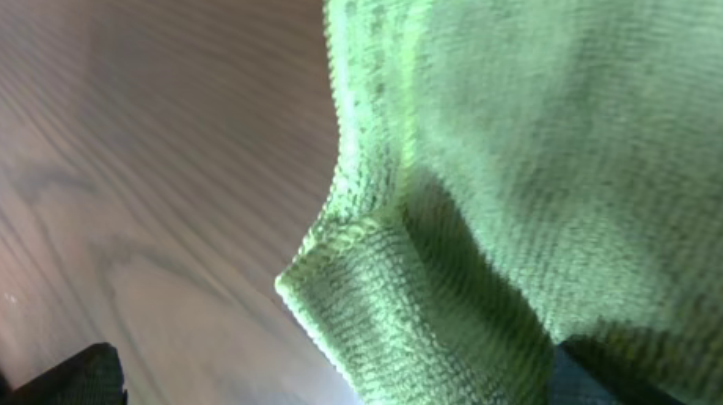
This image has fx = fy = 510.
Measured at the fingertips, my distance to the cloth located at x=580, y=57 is 7.5 centimeters.
